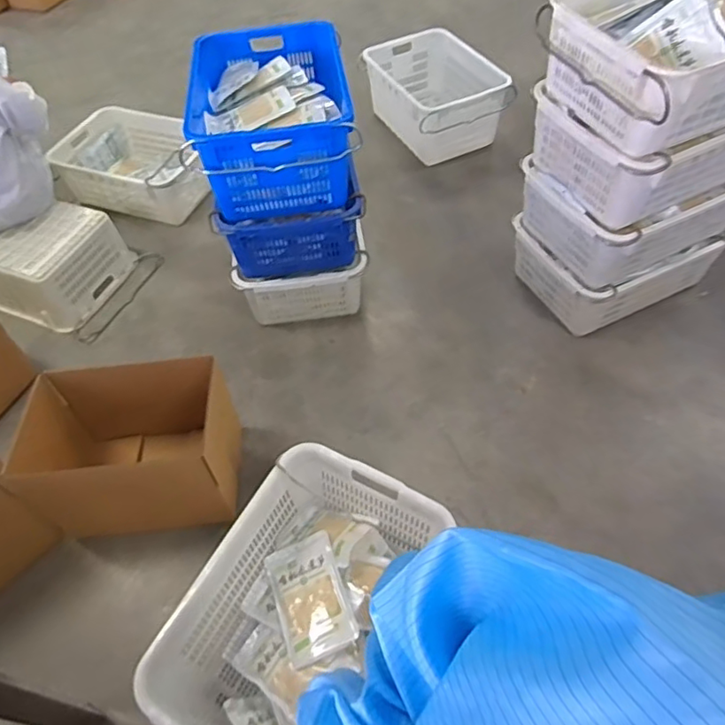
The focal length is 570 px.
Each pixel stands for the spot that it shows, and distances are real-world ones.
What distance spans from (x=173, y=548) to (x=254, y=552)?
0.925 feet

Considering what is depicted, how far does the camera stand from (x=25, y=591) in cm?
152.6

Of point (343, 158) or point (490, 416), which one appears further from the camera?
point (490, 416)

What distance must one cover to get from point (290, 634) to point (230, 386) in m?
0.80

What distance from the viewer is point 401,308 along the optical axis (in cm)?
207.3

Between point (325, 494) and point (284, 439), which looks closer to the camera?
point (325, 494)

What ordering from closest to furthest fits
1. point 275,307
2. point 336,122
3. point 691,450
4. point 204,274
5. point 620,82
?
point 620,82 < point 336,122 < point 691,450 < point 275,307 < point 204,274

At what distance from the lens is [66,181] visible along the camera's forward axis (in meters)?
2.40

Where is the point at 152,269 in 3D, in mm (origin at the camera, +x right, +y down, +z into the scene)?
(-831, -369, 2235)

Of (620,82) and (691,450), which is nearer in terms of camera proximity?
(620,82)

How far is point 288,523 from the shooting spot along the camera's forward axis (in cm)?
149.8

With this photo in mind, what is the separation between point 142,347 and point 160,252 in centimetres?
55.6

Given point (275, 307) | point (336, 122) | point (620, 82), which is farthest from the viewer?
point (275, 307)

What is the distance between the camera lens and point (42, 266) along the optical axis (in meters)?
1.93

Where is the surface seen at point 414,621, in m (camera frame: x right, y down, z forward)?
(0.029, 0.144, 0.328)

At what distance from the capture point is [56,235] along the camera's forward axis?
205.0 centimetres

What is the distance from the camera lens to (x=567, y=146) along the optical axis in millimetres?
1516

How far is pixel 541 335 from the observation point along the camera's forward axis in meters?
1.88

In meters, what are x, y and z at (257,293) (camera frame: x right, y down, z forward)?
(-0.341, -0.224, 1.834)

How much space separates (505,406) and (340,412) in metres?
0.51

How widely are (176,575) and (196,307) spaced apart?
3.194ft

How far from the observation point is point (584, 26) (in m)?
1.27

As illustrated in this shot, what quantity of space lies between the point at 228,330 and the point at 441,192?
1.07m
